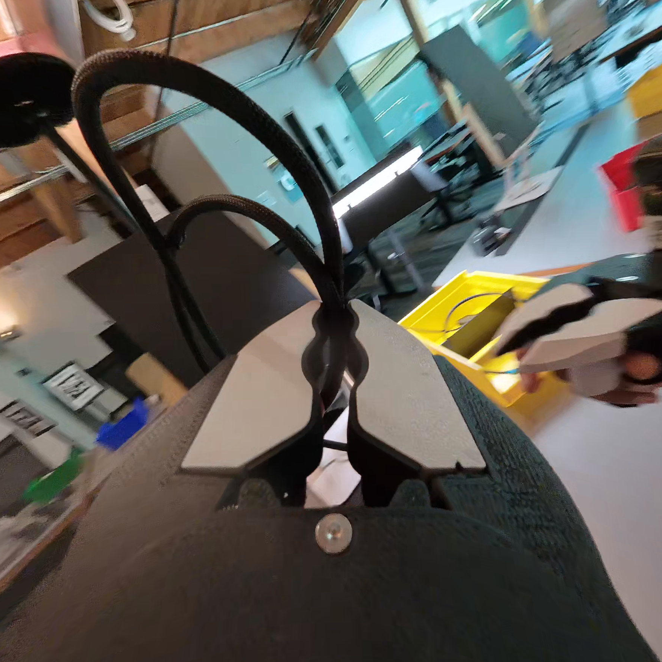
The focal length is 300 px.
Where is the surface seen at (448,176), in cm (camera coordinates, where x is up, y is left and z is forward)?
(183.0, -138.3, 349.6)

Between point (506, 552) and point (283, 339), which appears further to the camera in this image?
point (283, 339)

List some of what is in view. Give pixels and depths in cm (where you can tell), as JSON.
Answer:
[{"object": "black braided cable", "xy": [217, 93]}, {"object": "grey table", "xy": [600, 473], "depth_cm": 36.3}, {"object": "yellow bin", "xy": [464, 293]}]

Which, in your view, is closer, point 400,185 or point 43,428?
point 400,185

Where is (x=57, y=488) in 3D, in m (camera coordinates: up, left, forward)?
(-0.781, 1.369, 1.564)

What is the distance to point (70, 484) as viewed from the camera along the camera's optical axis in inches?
62.44

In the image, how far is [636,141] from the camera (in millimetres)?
900

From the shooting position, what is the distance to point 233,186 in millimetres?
4682

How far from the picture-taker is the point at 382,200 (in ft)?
1.874

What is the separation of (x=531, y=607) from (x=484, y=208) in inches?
146.36

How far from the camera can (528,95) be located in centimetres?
438.8

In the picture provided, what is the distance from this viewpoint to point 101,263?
51.8cm

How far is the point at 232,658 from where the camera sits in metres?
0.039

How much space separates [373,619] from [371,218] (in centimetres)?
60.6

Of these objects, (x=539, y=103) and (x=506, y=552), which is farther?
(x=539, y=103)

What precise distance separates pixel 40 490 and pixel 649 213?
88.98 inches

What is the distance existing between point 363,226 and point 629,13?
12.043ft

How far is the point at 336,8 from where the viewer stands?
14.809ft
